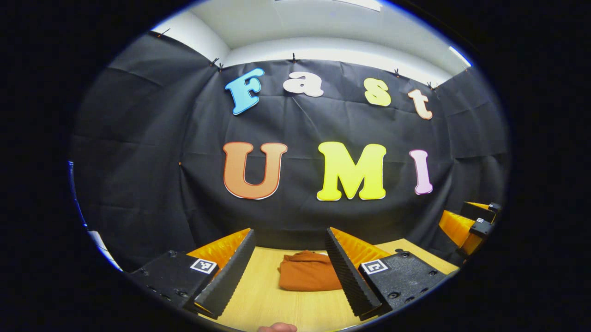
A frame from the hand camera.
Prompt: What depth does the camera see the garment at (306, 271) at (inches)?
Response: Somewhere near 19.7 in.

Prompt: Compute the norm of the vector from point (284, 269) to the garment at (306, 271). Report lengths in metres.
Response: approx 0.102 m

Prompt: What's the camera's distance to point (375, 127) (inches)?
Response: I'd estimate 28.8 in.

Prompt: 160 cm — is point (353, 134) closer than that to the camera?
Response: yes

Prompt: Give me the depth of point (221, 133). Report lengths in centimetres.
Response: Roughly 77.1 cm from the viewpoint.

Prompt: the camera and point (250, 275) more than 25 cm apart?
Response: yes

